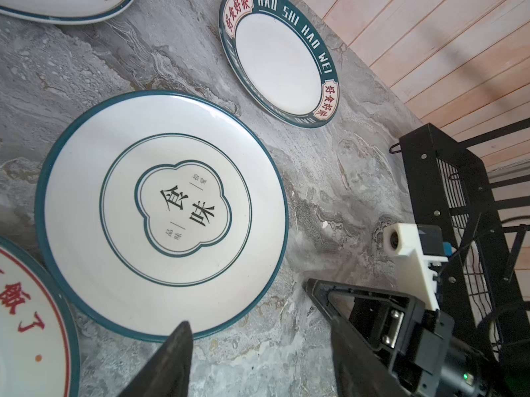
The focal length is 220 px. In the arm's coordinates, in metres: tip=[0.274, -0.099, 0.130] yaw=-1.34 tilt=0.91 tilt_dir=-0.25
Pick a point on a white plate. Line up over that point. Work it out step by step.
White plate: at (13, 330)
Where the gripper would land: (190, 309)
Error right in the image ≈ -0.105 m
Error up in the image ≈ -0.004 m
Image right, in the arm's axes = (cos(yaw), sin(yaw)) = (cos(-1.34), sin(-1.34)) = (0.229, -0.973)
Image up, in the arm's axes = (-sin(yaw), cos(yaw)) = (0.973, 0.229)
Move = error right × image right + error up × image up = -0.105 × (0.229, -0.973) + (-0.004) × (0.973, 0.229) = (-0.028, 0.101) m
Goal = tip + move = (0.274, -0.099) + (-0.028, 0.101) = (0.246, 0.002) m
Length of the move = √((-0.028)² + 0.101²) = 0.105 m
Already lined up (within 0.02 m)? 0.105 ≥ 0.02, so no
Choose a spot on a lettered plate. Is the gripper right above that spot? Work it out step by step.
Lettered plate: at (163, 208)
Where the gripper would land: (190, 309)
Error right in the image ≈ -0.030 m
Error up in the image ≈ 0.078 m
Image right, in the arm's axes = (cos(yaw), sin(yaw)) = (cos(-1.34), sin(-1.34)) = (0.229, -0.973)
Image up, in the arm's axes = (-sin(yaw), cos(yaw)) = (0.973, 0.229)
Move = error right × image right + error up × image up = -0.030 × (0.229, -0.973) + 0.078 × (0.973, 0.229) = (0.069, 0.047) m
Goal = tip + move = (0.274, -0.099) + (0.069, 0.047) = (0.343, -0.052) m
Length of the move = √(0.069² + 0.047²) = 0.083 m
Lined up (within 0.02 m)? 0.083 ≥ 0.02, so no
